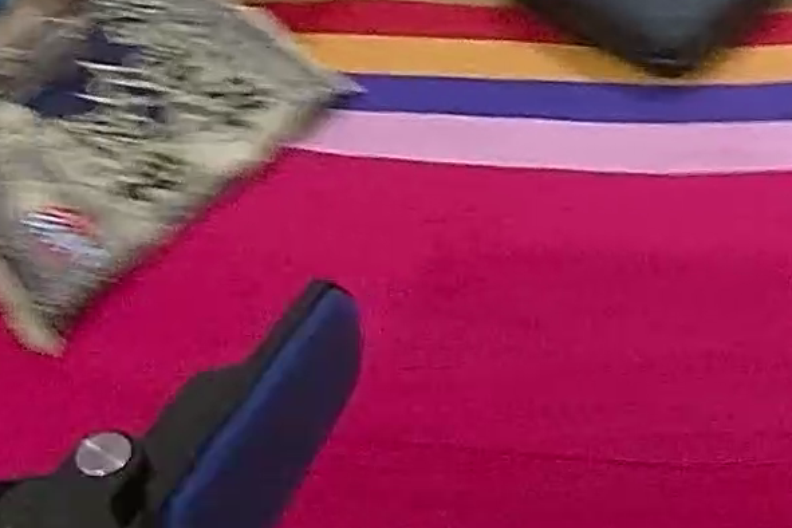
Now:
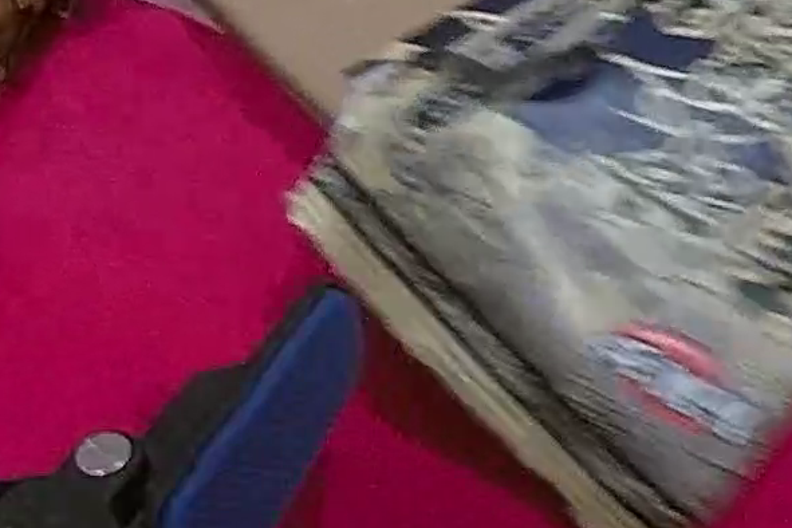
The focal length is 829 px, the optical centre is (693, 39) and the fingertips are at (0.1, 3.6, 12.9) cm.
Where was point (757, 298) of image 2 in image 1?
[130, 191]
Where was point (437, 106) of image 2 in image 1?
out of view
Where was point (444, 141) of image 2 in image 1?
out of view
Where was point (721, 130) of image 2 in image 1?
[132, 96]
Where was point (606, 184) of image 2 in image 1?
[58, 134]
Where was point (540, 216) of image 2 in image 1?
[15, 154]
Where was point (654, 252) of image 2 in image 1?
[76, 169]
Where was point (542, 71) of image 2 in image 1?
[40, 76]
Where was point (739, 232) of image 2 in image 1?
[128, 154]
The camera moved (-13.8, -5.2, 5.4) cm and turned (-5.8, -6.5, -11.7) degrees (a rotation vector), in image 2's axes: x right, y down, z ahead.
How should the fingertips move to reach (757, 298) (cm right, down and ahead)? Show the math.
In image 1: (130, 191)
Lens distortion: too large to triangulate
Estimated depth ≈ 13.6 cm
Right of the camera ≈ 1.1 cm
Down from the camera ≈ 4.4 cm
Offset = (right, down, depth) - fingertips = (1.1, 4.4, 13.6) - (0.1, 3.6, 12.9) = (1.0, 0.8, 0.7) cm
Between the fingers? yes
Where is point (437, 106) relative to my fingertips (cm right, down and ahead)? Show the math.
In image 1: out of view, so can't triangulate
Estimated depth ≈ 14.1 cm
Right of the camera ≈ -4.5 cm
Down from the camera ≈ 1.2 cm
Offset = (right, down, depth) - fingertips = (-4.5, 1.2, 14.1) - (0.1, 3.6, 12.9) = (-4.6, -2.4, 1.2) cm
Between the fingers? no
